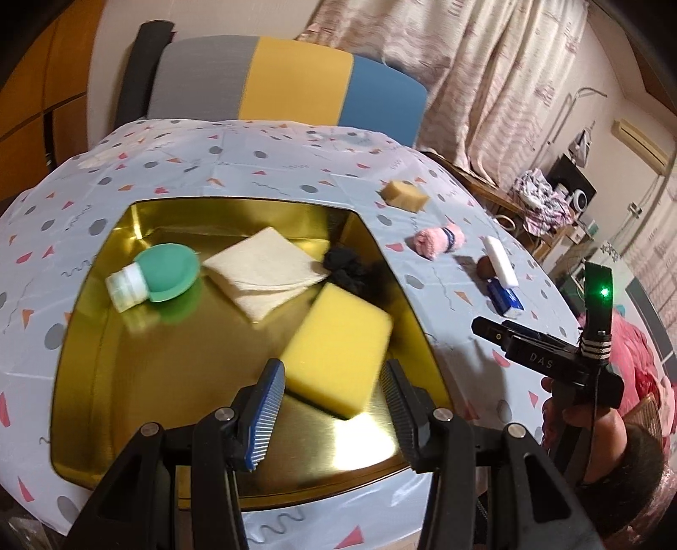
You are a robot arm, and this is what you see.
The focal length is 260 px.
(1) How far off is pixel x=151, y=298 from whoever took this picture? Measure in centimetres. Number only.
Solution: 18.1
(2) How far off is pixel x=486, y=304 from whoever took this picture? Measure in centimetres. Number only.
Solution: 37.5
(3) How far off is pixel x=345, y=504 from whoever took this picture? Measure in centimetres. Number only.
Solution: 14.3
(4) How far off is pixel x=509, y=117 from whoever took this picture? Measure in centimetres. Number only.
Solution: 92.6
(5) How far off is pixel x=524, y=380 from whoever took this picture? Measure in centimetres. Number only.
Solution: 28.0
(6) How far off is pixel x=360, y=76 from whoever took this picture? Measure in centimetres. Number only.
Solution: 74.3
